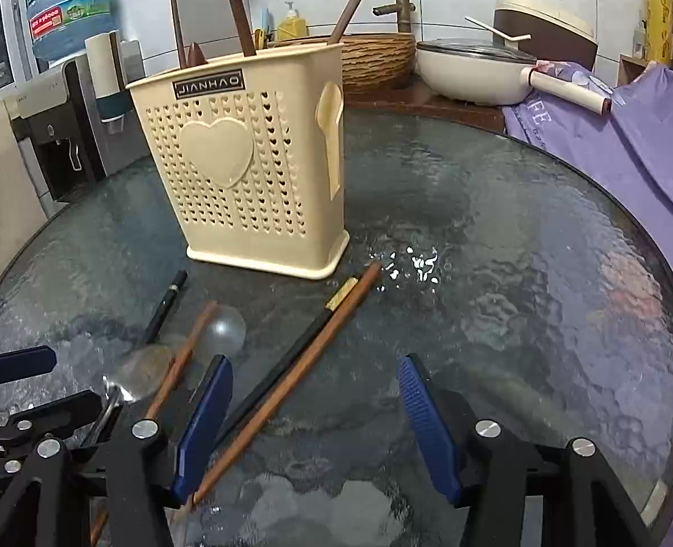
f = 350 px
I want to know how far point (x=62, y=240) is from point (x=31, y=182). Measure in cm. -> Approximately 80.0 cm
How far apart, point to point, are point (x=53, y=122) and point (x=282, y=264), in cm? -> Approximately 91.2 cm
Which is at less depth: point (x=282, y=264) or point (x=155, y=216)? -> Point (x=282, y=264)
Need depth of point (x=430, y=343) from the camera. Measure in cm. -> Approximately 20.6 cm
